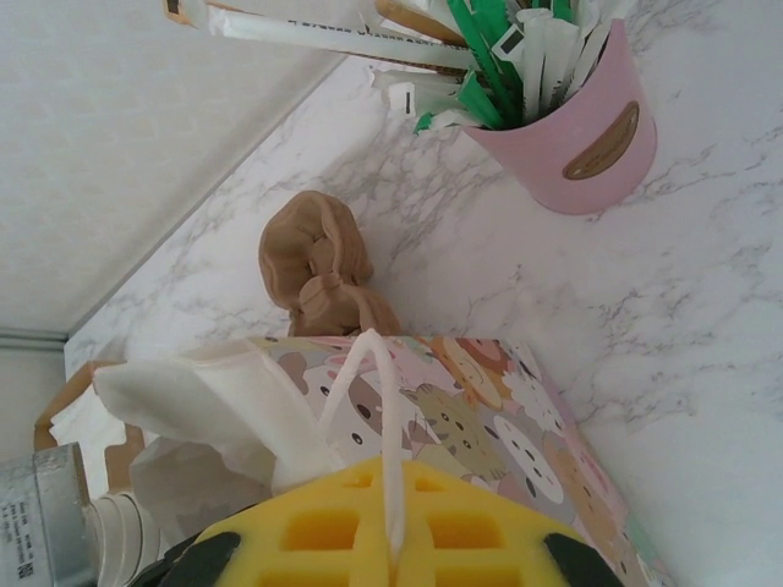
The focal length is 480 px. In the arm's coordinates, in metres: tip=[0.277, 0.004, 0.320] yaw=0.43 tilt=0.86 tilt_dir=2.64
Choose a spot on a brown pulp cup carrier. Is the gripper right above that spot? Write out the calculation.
Brown pulp cup carrier: at (321, 262)
Spot straight below the gripper: (642, 428)
Error right in the picture ≈ -0.280 m
Error up in the picture ≈ 0.162 m
Picture right, in the arm's axes = (cos(yaw), sin(yaw)) = (cos(0.43), sin(0.43)) = (0.909, 0.417)
Picture up, in the arm's axes = (-sin(yaw), cos(yaw)) = (-0.417, 0.909)
Move = error right · picture right + error up · picture up = -0.280 · (0.909, 0.417) + 0.162 · (-0.417, 0.909) = (-0.322, 0.030) m
New position = tip + move = (0.277, 0.004) + (-0.322, 0.030) = (-0.045, 0.034) m
Distance to move = √((-0.322)² + 0.030²) = 0.323 m
Lined up (within 0.02 m)? 0.323 ≥ 0.02, so no
